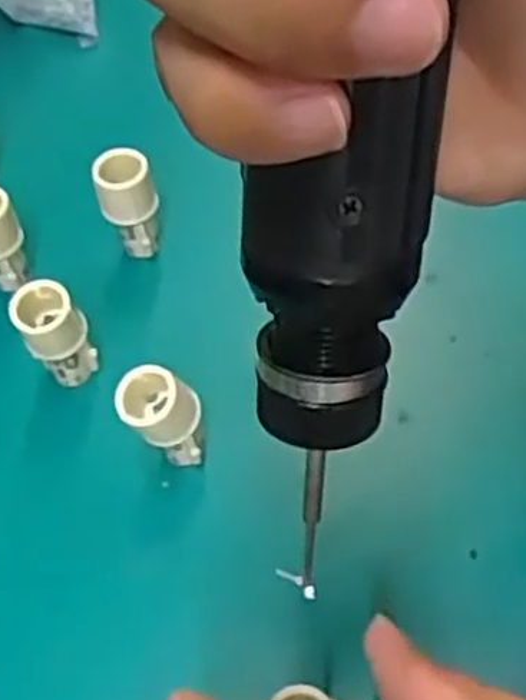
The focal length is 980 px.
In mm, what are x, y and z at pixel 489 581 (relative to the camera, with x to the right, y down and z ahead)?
(70, 71, 298)

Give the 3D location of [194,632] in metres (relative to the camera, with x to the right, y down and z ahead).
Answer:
(-0.020, 0.085, 0.298)

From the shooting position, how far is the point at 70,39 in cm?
44.3

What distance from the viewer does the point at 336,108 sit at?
140mm

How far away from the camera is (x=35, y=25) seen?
1.452 feet

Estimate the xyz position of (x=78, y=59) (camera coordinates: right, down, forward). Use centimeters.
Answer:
(-8.2, -13.0, 44.1)

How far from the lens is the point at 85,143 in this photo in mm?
419

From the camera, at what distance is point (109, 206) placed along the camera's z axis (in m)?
0.34

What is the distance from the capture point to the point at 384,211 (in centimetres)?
15.7

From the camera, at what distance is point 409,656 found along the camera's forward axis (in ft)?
0.73

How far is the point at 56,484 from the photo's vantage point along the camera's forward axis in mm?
325

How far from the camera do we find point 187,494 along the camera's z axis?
31.4 cm

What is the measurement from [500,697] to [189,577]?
0.396 ft

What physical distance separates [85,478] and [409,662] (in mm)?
142
